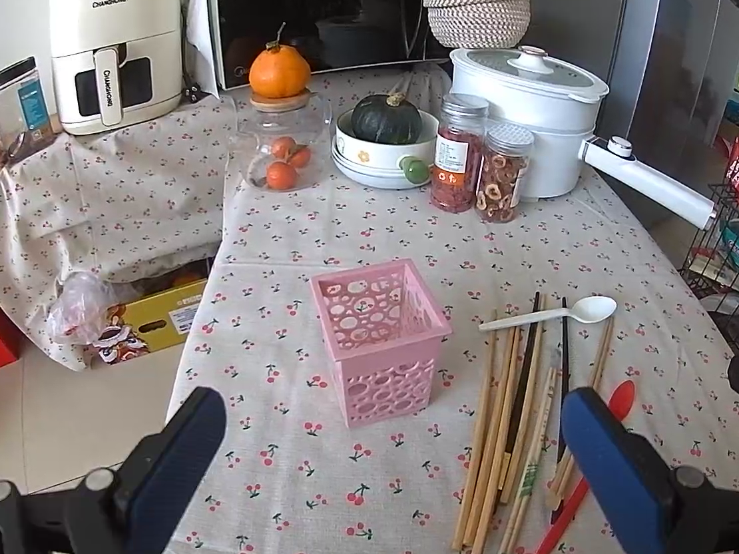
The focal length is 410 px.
the dark squash located at (389, 120) grip opening = 95 millimetres
physical length of the pink basket located at (385, 327) = 120 millimetres
the pink basket located at (385, 327)_width = 78 millimetres
the pink basket located at (385, 327) ↔ the white spoon located at (589, 309) distance = 229 millimetres
Euclidean distance the white electric pot located at (534, 90) to the dark squash located at (389, 120) = 194 millimetres
